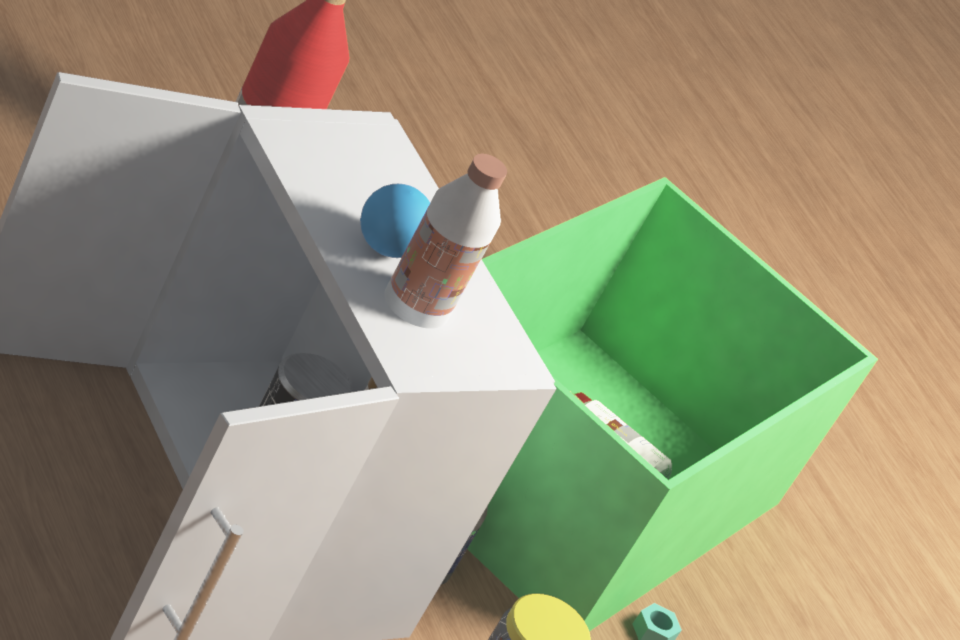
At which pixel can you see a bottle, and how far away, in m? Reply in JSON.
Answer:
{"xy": [447, 245], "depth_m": 2.073}

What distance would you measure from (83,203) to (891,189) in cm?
138.1

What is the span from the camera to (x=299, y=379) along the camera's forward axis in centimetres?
233.1

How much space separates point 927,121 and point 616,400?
38.78 inches

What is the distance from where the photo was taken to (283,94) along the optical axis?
2.55 meters

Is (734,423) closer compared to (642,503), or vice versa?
(642,503)

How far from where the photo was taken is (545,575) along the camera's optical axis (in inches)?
94.51

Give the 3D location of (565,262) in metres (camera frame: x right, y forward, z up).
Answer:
(0.088, 2.596, 0.059)

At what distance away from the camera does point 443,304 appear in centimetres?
211.4

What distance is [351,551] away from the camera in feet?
7.17

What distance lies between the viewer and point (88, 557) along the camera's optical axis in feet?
7.33

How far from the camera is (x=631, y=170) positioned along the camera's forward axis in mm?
3092

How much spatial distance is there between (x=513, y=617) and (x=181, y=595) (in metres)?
0.30

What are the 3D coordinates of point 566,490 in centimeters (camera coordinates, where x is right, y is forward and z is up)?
(8.1, 235.5, -15.9)

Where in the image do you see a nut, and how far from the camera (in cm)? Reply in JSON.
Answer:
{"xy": [656, 624], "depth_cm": 247.9}

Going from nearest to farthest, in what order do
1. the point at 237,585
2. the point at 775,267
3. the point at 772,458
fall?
the point at 237,585, the point at 772,458, the point at 775,267

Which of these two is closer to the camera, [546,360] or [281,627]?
[281,627]

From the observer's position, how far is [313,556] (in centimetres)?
215.6

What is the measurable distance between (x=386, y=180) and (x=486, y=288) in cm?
14.5
